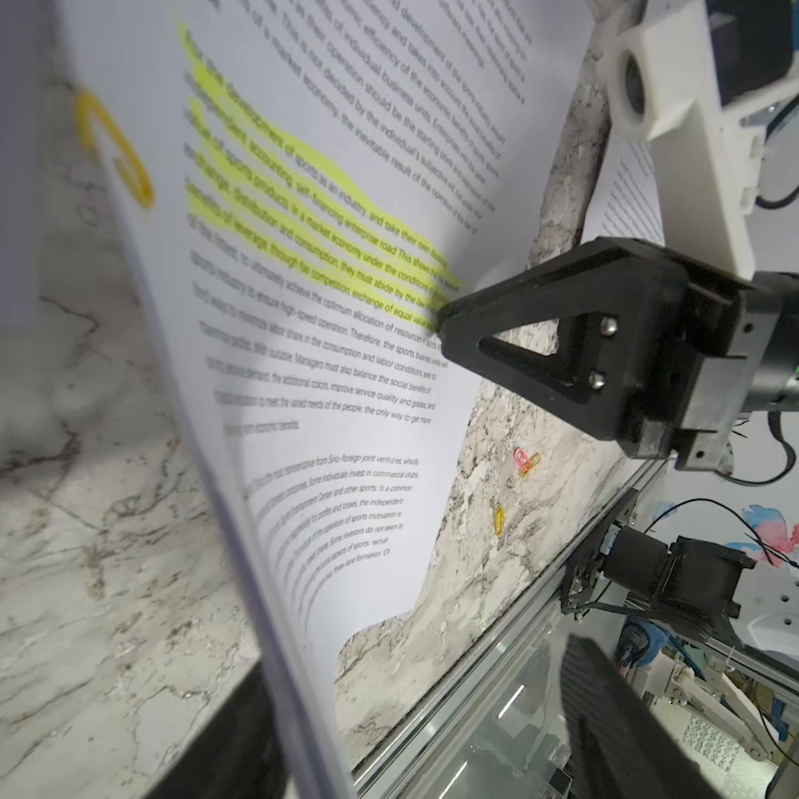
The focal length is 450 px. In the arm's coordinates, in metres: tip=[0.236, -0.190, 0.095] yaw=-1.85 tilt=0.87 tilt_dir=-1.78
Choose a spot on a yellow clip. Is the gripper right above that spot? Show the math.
Yellow clip: at (88, 104)
Spot straight below the gripper: (226, 504)
Offset right in the image ≈ -0.013 m
Offset up in the image ≈ 0.101 m
Image right, in the arm's axes = (cos(yaw), sin(yaw)) = (cos(-1.85), sin(-1.85)) = (-0.276, -0.961)
Image up, in the arm's axes = (-sin(yaw), cos(yaw)) = (0.961, -0.276)
Move = offset right × image right + offset up × image up = -0.013 × (-0.276, -0.961) + 0.101 × (0.961, -0.276) = (0.101, -0.015) m
Target = tip + move = (0.236, -0.190) + (0.101, -0.015) = (0.337, -0.205) m
Length of the move = √(0.101² + (-0.015)²) = 0.102 m
Lined up (within 0.02 m)? 0.102 ≥ 0.02, so no
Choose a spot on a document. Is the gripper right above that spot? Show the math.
Document: at (328, 142)
Spot straight below the gripper: (226, 504)
Offset right in the image ≈ 0.047 m
Offset up in the image ≈ 0.099 m
Image right, in the arm's axes = (cos(yaw), sin(yaw)) = (cos(-1.85), sin(-1.85)) = (-0.276, -0.961)
Image up, in the arm's axes = (-sin(yaw), cos(yaw)) = (0.961, -0.276)
Move = offset right × image right + offset up × image up = 0.047 × (-0.276, -0.961) + 0.099 × (0.961, -0.276) = (0.082, -0.072) m
Target = tip + move = (0.236, -0.190) + (0.082, -0.072) = (0.318, -0.262) m
Length of the move = √(0.082² + (-0.072)²) = 0.109 m
Lined up (within 0.02 m)? 0.109 ≥ 0.02, so no
